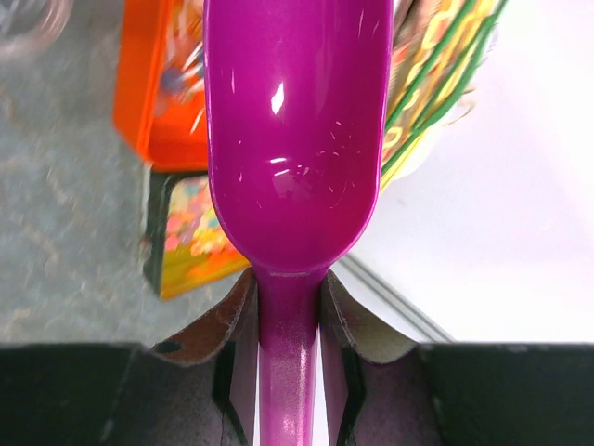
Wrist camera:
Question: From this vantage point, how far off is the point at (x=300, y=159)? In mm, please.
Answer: ~124 mm.

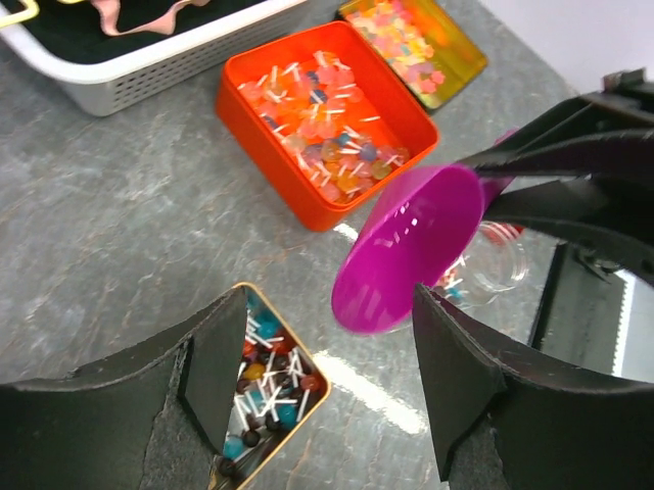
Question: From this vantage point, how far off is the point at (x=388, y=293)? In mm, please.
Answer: ~202 mm.

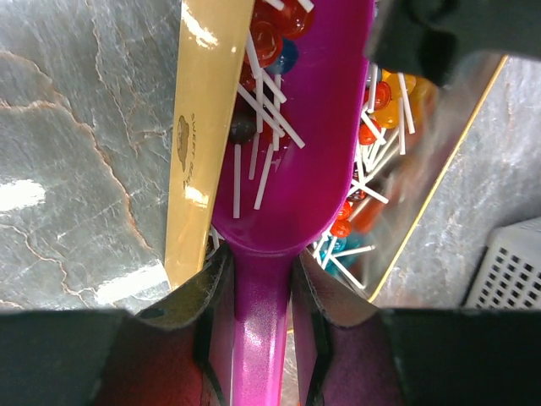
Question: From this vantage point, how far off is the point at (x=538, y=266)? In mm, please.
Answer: ~295 mm.

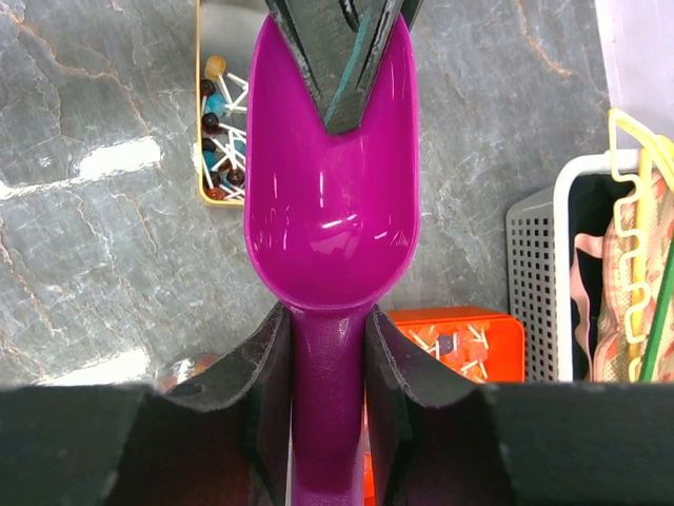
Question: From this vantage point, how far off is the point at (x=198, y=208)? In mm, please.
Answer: ~338 mm.

